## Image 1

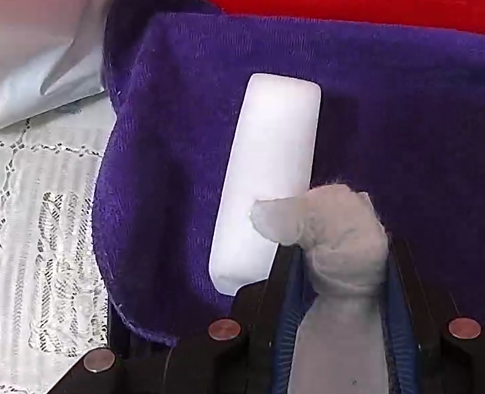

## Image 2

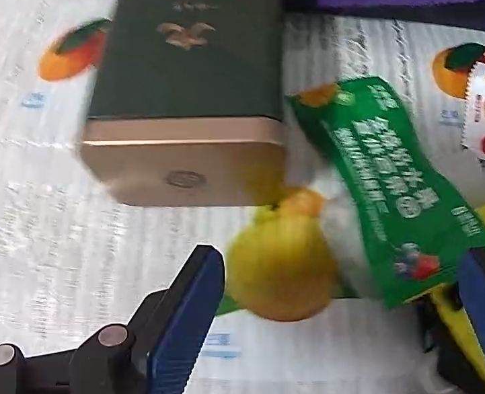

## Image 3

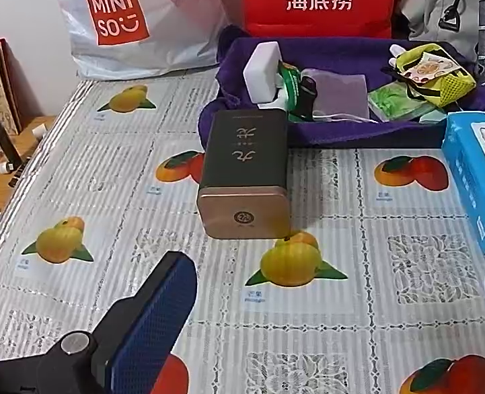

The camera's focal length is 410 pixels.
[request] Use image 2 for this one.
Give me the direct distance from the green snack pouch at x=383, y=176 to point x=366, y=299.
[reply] Best guess: 5.6 cm.
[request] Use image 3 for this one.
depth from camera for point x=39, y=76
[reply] It's roughly 82.2 cm from the lens.
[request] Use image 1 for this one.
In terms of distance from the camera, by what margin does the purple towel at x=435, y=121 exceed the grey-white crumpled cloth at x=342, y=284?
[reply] It's 8.1 cm farther away.
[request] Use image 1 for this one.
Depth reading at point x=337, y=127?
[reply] I'd estimate 20.1 cm.
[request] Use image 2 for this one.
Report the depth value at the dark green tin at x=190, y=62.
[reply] The depth is 14.9 cm.
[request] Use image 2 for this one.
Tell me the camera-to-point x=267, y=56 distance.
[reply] It's about 15.0 cm away.
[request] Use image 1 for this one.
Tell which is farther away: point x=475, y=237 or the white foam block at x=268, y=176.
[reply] It would be point x=475, y=237.
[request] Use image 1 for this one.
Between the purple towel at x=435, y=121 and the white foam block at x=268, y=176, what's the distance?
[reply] That's roughly 11.8 cm.
